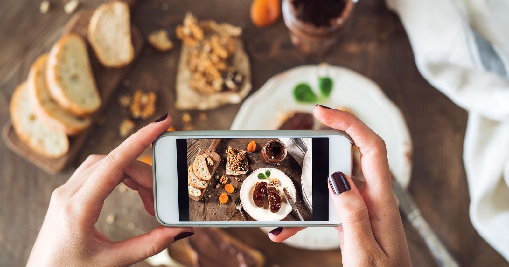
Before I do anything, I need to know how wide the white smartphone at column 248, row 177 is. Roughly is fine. 8 centimeters
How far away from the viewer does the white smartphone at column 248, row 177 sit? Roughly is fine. 33 centimeters
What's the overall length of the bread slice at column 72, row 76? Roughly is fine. 10 centimeters
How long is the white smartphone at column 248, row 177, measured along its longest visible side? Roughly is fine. 17 centimeters
